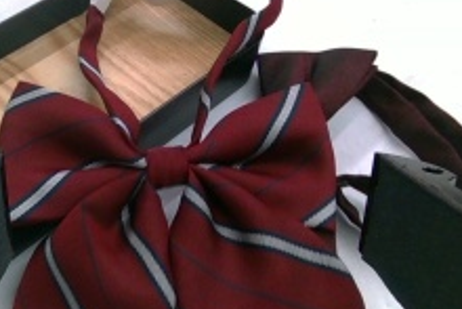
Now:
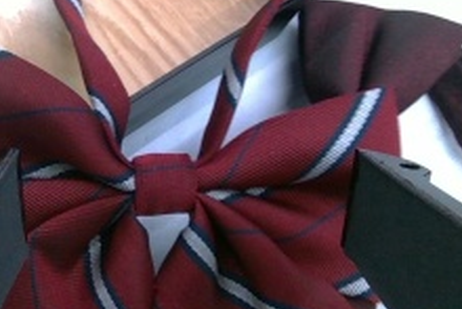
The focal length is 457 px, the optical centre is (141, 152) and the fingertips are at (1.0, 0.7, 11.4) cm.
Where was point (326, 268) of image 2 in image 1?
[292, 210]
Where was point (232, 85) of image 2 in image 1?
[204, 99]
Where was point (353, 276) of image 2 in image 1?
[312, 213]
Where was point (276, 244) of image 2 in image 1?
[252, 195]
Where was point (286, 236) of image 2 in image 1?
[259, 189]
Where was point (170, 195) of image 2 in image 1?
[171, 168]
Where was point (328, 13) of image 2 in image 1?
[276, 60]
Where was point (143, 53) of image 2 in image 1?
[148, 103]
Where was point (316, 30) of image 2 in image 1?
[268, 71]
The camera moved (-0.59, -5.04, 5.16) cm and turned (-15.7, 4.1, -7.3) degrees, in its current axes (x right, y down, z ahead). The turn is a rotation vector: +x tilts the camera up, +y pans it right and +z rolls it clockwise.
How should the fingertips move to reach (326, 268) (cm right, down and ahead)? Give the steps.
Same point in image 1: (292, 210)
Lens distortion: small
With the camera's turn undone = (292, 210) rotated by (15.7, -4.1, 7.3) degrees = (256, 101)
Parallax in y = 101 - 268 = -167 px
Pixels from centre = 101 - 152 = -51 px
Depth = (focal length * move down - pixels from centre * move ahead) / parallax = (457 * (-5.04) - (-51) * 5.16) / (-167) = (-2303.28 - (-263.16)) / (-167) = -2040.12 / (-167) = 12.2 cm
Right of the camera = (x - centre x) * depth / focal length = (326 - 141) * 12.2 / 457 = 4.9 cm
Down from the camera = (y - centre y) * depth / focal length = (268 - 152) * 12.2 / 457 = 3.1 cm
Offset = (right, down, depth) - fingertips = (4.9, 3.1, 12.2) - (1.0, 0.7, 11.4) = (3.9, 2.4, 0.8) cm
Would closing now pinch that exact spot? no
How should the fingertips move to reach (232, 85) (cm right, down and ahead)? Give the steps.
Same point in image 1: (204, 99)
Lens distortion: small
With the camera's turn undone = (204, 99) rotated by (15.7, -4.1, 7.3) degrees = (189, -27)
Parallax in y = -27 - 85 = -112 px
Pixels from centre = -27 - 152 = -179 px
Depth = (focal length * move down - pixels from centre * move ahead) / parallax = (457 * (-5.04) - (-179) * 5.16) / (-112) = (-2303.28 - (-923.64)) / (-112) = -1379.64 / (-112) = 12.3 cm
Right of the camera = (x - centre x) * depth / focal length = (232 - 141) * 12.3 / 457 = 2.4 cm
Down from the camera = (y - centre y) * depth / focal length = (85 - 152) * 12.3 / 457 = -1.8 cm
Offset = (right, down, depth) - fingertips = (2.4, -1.8, 12.3) - (1.0, 0.7, 11.4) = (1.4, -2.5, 0.9) cm
Would closing now pinch that exact spot? no
